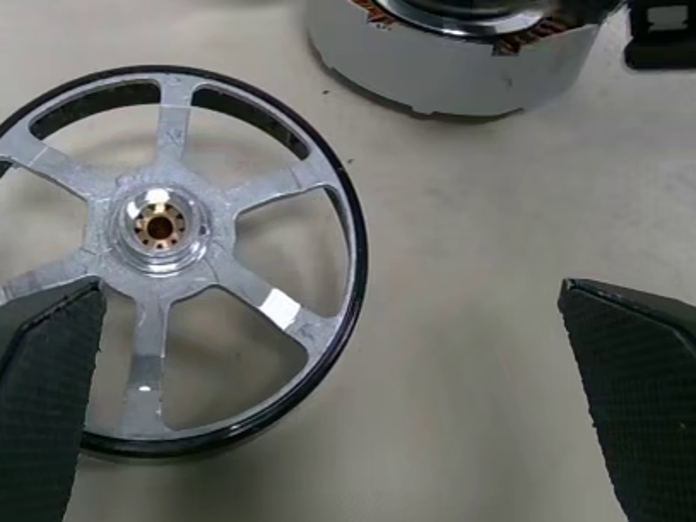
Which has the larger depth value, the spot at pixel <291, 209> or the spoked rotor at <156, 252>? The spot at pixel <291, 209>.
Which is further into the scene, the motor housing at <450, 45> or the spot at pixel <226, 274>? The motor housing at <450, 45>.
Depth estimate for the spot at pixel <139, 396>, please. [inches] 4.5 inches.
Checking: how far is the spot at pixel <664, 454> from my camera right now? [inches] 3.2 inches.
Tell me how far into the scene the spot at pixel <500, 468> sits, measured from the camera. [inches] 5.2 inches.
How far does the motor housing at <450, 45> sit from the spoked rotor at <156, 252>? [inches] 4.2 inches.
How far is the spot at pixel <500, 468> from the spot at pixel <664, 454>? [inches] 2.1 inches.
